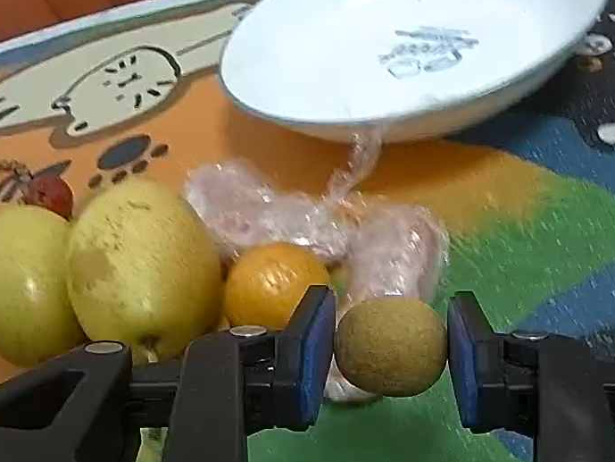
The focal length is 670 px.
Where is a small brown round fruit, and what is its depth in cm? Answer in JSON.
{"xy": [393, 337], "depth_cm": 12.7}
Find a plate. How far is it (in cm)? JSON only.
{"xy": [412, 35], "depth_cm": 37.9}
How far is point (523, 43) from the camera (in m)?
0.34
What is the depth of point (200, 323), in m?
0.22
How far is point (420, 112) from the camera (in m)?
0.26
